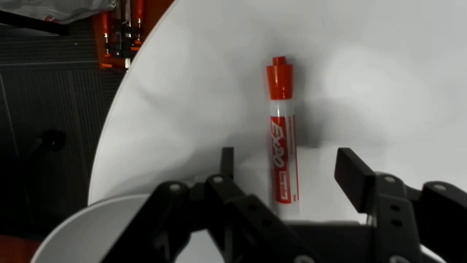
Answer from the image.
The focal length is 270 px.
> Before I go further, how long is the marker at (279, 70)? In m, please.
around 0.121 m
> The marker at (279, 70): how wide? In m, please.
around 0.017 m
> Estimate the camera's range to the marker at (279, 70). In m, please.
around 0.179 m
